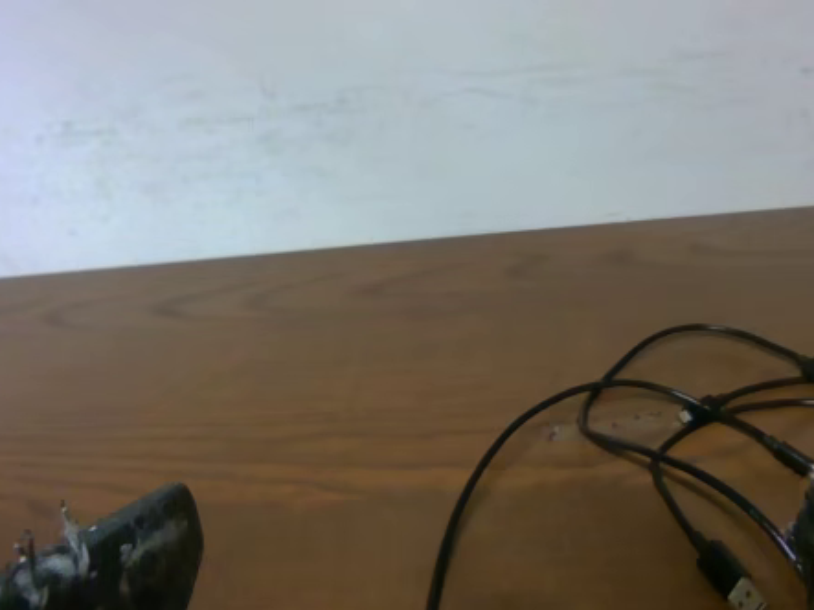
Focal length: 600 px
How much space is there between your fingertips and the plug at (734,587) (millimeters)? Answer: around 200 millimetres
